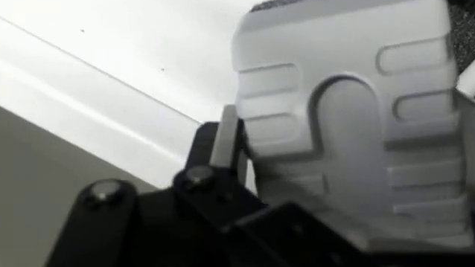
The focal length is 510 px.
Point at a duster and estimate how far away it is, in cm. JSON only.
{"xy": [349, 48], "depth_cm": 14.2}
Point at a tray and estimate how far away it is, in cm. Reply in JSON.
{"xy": [119, 7], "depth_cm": 19.3}
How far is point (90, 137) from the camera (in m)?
0.210
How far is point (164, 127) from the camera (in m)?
0.209
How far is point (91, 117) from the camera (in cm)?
20.8
